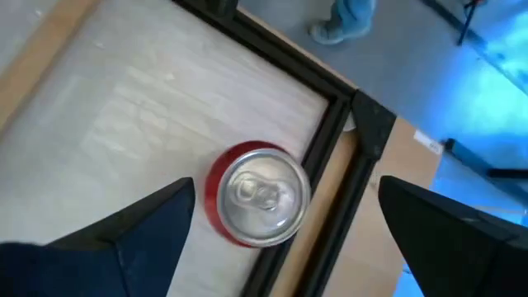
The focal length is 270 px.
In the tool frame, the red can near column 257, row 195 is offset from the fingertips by 1 in to the left, 1 in down and 2 in forward.
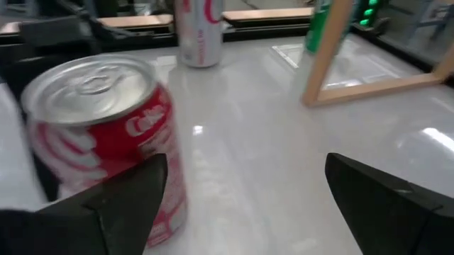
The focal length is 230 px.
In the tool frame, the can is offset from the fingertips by 2 in to the left, 1 in up and 0 in back.
